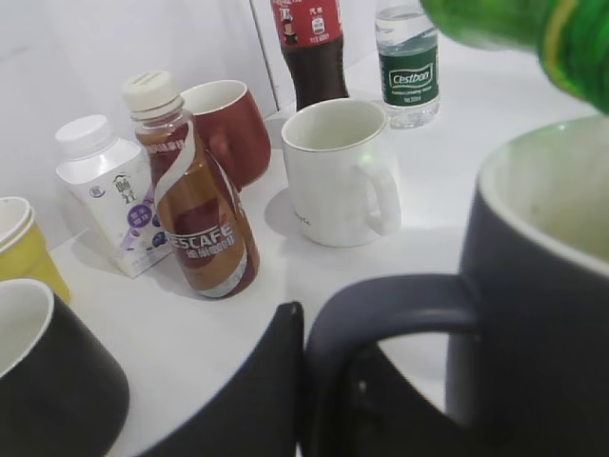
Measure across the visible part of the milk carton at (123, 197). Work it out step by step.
True size ≈ 12.7 cm
Opposite edges: (72, 122), (165, 257)
Size in pixels = √((165 − 72)² + (257 − 122)²) = 164 px
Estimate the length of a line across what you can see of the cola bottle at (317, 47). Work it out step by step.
True size ≈ 5.7 cm
Opposite edges: (282, 56), (343, 42)
Size in pixels = √((343 − 282)² + (56 − 42)²) = 63 px
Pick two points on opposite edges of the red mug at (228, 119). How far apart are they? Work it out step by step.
True size ≈ 10.8 cm
Opposite edges: (209, 83), (259, 178)
Size in pixels = √((259 − 209)² + (178 − 83)²) = 107 px
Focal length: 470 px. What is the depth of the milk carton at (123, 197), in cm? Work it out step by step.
Depth = focal length × true size / size in pixels = 470 × 12.7 / 164 = 36.4 cm
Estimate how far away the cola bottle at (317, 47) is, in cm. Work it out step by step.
Depth = focal length × true size / size in pixels = 470 × 5.7 / 63 = 42.5 cm
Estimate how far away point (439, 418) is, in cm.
7.0
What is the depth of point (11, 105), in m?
0.385
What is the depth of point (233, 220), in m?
0.320
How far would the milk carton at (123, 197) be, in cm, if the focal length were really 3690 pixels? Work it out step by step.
Depth = focal length × true size / size in pixels = 3690 × 12.7 / 164 = 285.8 cm
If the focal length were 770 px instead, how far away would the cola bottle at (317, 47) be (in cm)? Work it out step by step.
Depth = focal length × true size / size in pixels = 770 × 5.7 / 63 = 69.7 cm
